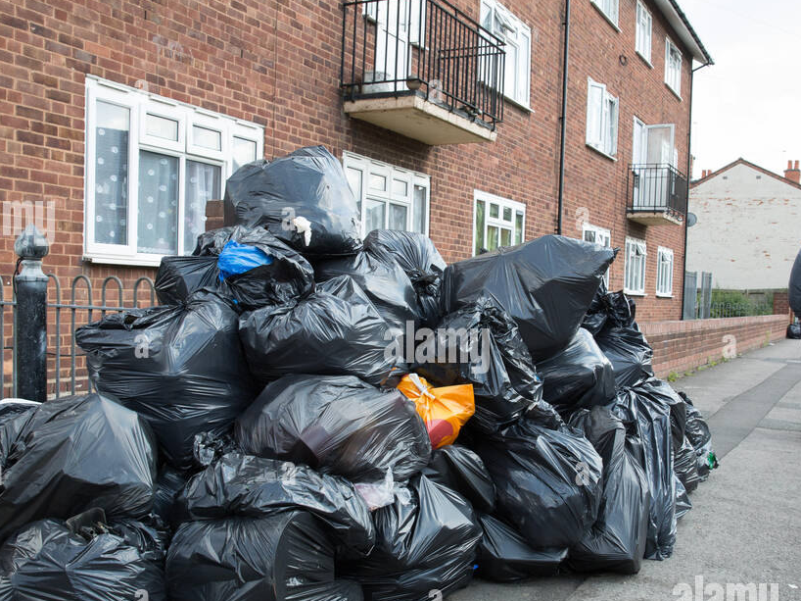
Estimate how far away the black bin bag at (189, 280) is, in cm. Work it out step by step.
Edges: (154, 281), (219, 281)
Real span ≈ 29.0 cm
Span in pixels = 219 - 154 = 65 px
Focal length ≈ 850 px
Distance = focal length * real span / span in pixels = 850 * 29.0 / 65 = 379.2 cm
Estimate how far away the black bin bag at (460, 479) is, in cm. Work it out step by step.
Edges: (432, 452), (494, 497)
Real span ≈ 32.7 cm
Span in pixels = sqrt((494 - 432)^2 + (497 - 452)^2) = 77 px
Distance = focal length * real span / span in pixels = 850 * 32.7 / 77 = 361.0 cm
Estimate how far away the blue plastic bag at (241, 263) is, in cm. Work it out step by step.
Edges: (218, 277), (271, 257)
Real span ≈ 23.4 cm
Span in pixels = sqrt((271 - 218)^2 + (277 - 257)^2) = 57 px
Distance = focal length * real span / span in pixels = 850 * 23.4 / 57 = 348.9 cm
